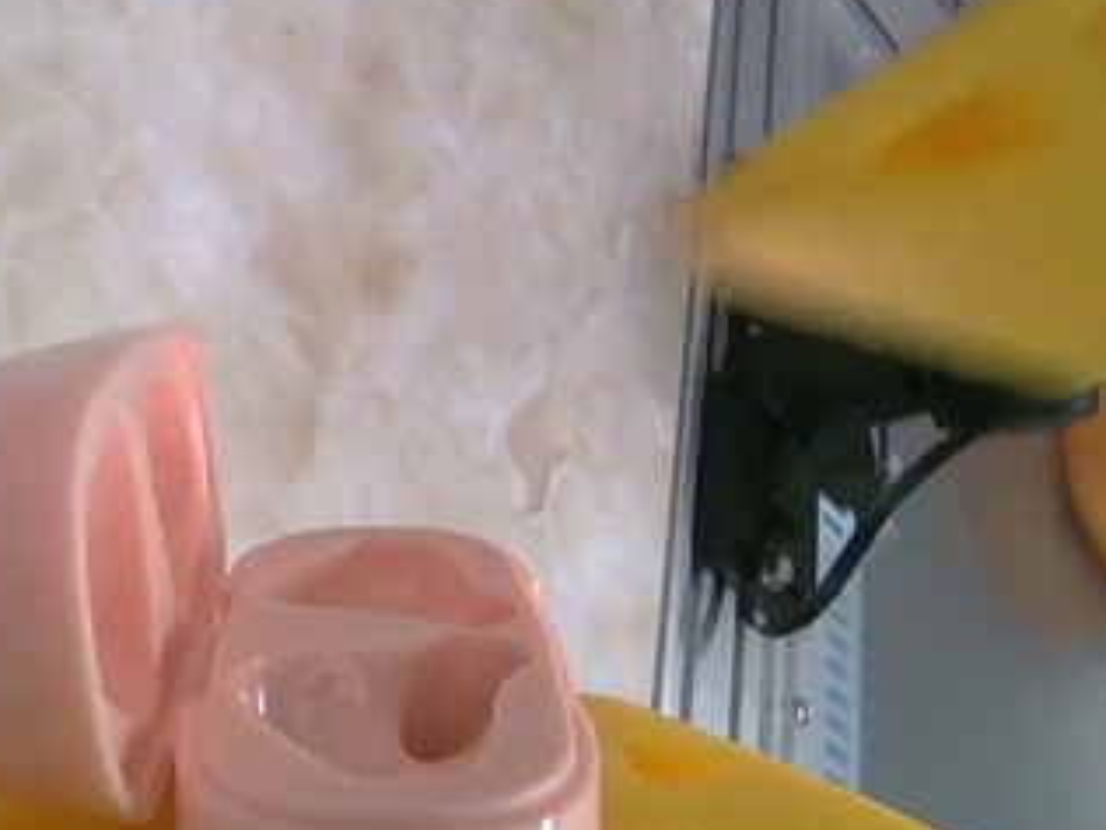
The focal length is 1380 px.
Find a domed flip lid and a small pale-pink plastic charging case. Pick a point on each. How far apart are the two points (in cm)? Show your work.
Domed flip lid: pixel (33, 562), depth ≈ 6.1 cm
Small pale-pink plastic charging case: pixel (376, 712), depth ≈ 7.1 cm
Difference across the image ≈ 1.8 cm
Depth difference = 7.1 - 6.1 = 1.0 cm
Total distance = sqrt(difference across the image^2 + depth difference^2) = sqrt(1.8^2 + 1.0^2) = 2.1 cm
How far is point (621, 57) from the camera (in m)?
0.557
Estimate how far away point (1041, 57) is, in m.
0.076
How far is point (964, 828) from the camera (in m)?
0.577
